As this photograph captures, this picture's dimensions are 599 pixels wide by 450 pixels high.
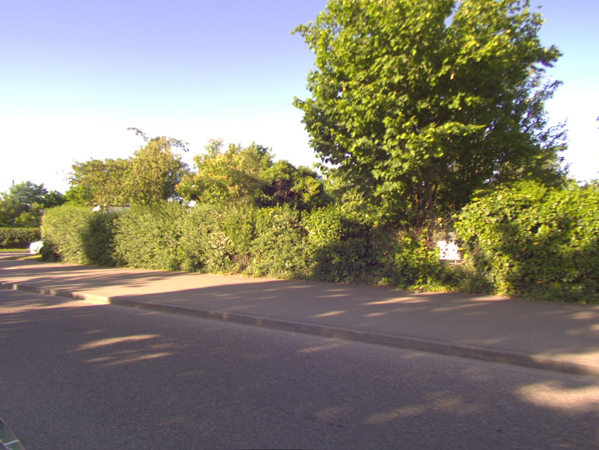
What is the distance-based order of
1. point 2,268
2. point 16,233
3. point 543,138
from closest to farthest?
point 543,138 < point 2,268 < point 16,233

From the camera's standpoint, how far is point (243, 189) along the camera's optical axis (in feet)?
38.4

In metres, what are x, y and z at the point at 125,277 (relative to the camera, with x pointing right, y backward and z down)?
(-4.64, -9.72, 1.36)

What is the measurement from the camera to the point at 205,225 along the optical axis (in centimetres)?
1122

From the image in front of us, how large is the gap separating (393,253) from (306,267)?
7.66 ft

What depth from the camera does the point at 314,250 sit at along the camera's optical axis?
376 inches

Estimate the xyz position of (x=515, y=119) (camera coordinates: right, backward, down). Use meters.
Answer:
(4.95, -8.90, -2.36)

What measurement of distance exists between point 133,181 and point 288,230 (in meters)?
5.86

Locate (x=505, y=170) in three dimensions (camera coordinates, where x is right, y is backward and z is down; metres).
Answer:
(5.25, -9.87, -1.36)

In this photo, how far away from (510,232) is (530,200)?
680mm

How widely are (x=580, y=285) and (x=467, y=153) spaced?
3.43 metres

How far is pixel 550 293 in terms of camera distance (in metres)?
6.71

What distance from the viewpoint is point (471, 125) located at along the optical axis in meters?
6.94

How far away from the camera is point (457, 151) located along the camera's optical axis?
8.37 metres

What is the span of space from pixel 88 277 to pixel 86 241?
4.96 meters

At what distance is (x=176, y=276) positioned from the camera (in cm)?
951

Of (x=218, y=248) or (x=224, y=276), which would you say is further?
(x=218, y=248)

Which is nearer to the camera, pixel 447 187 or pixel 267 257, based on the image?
pixel 447 187

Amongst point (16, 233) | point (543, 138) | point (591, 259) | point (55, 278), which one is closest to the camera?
point (591, 259)

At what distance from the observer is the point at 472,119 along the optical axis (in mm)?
6972

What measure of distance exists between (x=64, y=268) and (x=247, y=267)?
659cm

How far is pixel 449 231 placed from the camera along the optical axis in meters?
10.4

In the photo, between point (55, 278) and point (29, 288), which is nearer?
point (29, 288)
